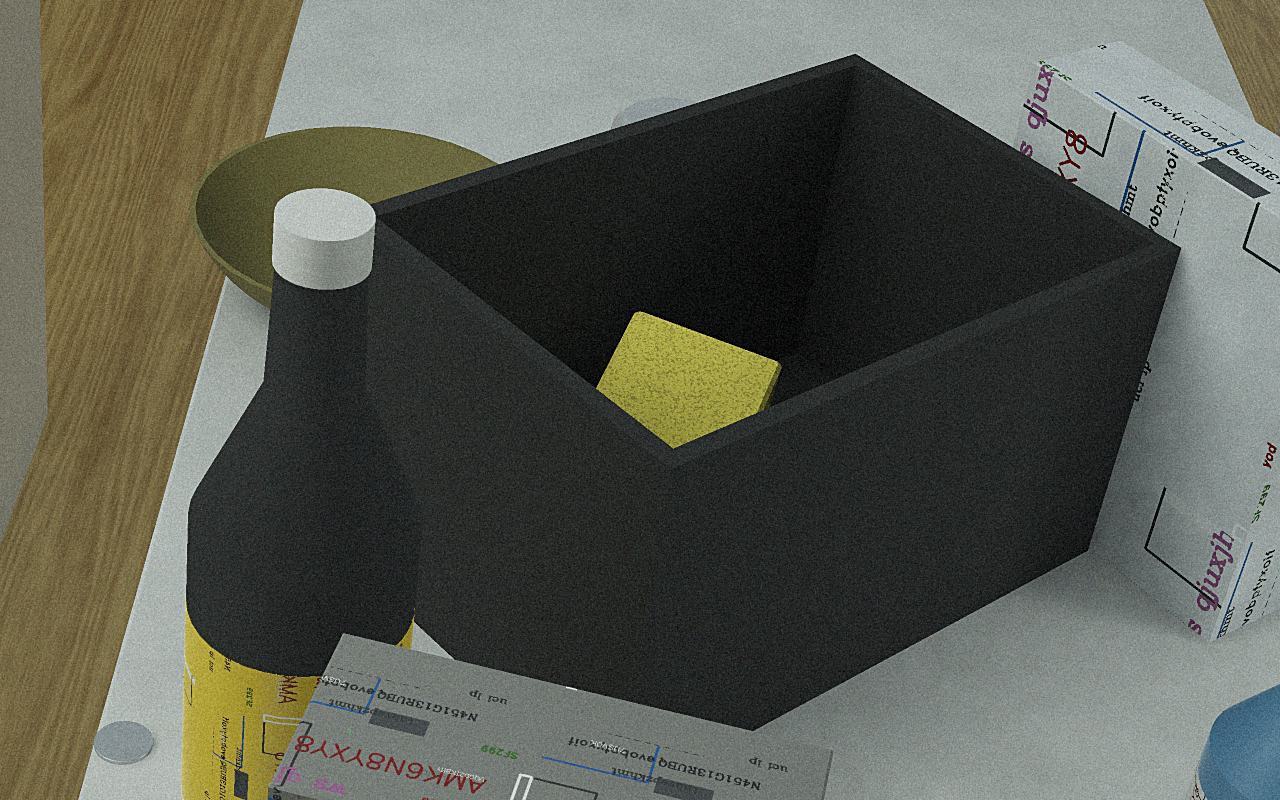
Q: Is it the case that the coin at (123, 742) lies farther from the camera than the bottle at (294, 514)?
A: Yes
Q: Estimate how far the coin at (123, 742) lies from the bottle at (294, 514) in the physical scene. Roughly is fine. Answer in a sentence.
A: They're about 242mm apart.
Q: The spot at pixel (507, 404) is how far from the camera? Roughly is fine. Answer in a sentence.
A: The camera is 905mm from the spot at pixel (507, 404).
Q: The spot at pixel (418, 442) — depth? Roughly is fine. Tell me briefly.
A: Around 963mm.
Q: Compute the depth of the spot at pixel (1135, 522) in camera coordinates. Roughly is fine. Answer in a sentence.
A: I'd say 1087mm.
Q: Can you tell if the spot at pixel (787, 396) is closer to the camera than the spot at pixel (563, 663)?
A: No
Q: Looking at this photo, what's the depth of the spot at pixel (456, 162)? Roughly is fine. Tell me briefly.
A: 1260mm, roughly.
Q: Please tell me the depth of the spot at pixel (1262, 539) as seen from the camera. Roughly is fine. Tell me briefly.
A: 1045mm.
